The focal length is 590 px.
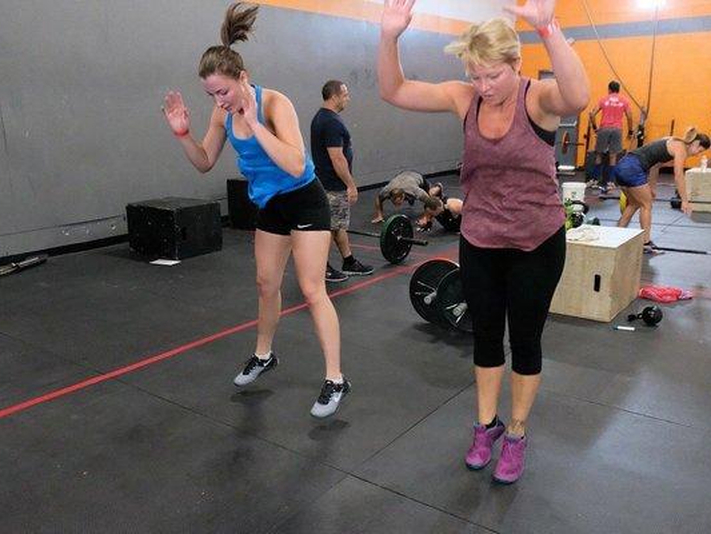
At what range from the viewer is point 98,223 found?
17.1 feet

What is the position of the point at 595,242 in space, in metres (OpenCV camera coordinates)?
(1.31, -0.13, 3.25)

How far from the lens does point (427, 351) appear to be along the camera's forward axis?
2.84m

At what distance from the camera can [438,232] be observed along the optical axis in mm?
5642

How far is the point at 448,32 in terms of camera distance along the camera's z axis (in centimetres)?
992

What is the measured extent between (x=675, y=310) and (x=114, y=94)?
4.63 m

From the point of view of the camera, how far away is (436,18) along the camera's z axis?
31.5 ft

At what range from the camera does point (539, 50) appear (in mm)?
11246

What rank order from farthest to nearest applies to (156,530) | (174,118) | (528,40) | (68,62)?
(528,40), (68,62), (174,118), (156,530)

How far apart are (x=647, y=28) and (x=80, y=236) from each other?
385 inches

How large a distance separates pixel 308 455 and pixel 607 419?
3.61ft

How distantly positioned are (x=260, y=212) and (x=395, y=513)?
1122mm

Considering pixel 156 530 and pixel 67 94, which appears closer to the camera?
pixel 156 530

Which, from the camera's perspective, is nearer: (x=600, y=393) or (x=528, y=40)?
(x=600, y=393)

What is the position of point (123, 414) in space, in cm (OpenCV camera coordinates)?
(-89, 56, 227)

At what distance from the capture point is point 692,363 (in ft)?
8.74

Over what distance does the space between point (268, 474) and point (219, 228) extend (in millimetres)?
3397

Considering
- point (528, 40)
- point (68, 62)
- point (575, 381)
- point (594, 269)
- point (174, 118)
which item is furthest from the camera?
point (528, 40)

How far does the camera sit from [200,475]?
6.13 ft

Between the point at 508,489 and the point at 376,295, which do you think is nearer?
the point at 508,489

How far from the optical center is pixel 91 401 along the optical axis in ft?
7.82

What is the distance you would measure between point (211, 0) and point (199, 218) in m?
2.45

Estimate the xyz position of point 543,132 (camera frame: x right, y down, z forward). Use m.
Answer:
(0.47, -0.34, 1.48)
